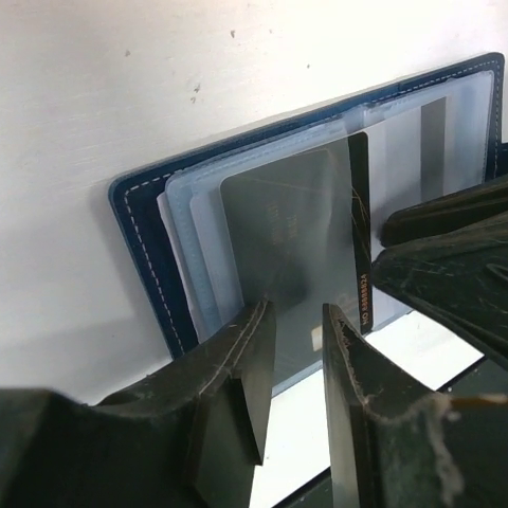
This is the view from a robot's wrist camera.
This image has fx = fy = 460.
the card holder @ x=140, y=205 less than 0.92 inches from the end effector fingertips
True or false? False
